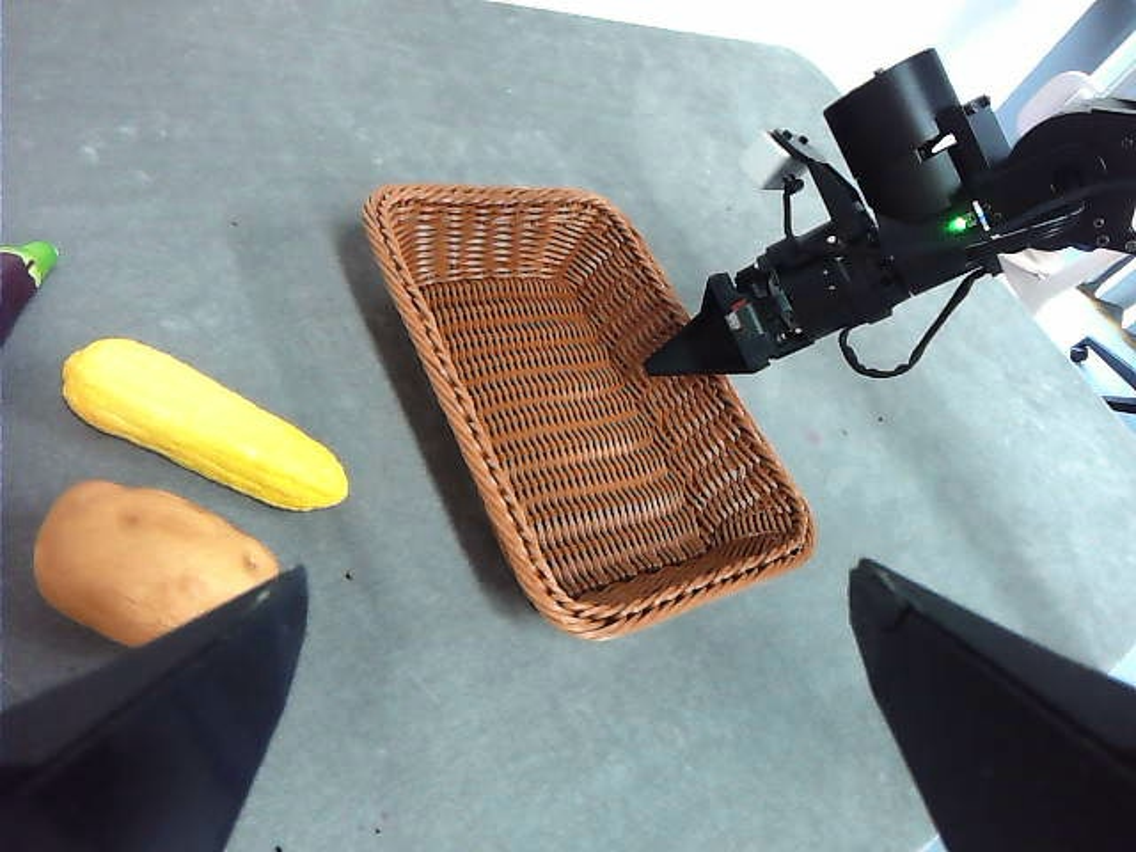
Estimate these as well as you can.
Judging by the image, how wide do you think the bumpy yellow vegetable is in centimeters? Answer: about 4.1 cm
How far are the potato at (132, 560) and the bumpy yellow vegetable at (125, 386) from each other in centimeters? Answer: about 9.5 cm
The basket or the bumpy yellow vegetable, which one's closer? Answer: the bumpy yellow vegetable
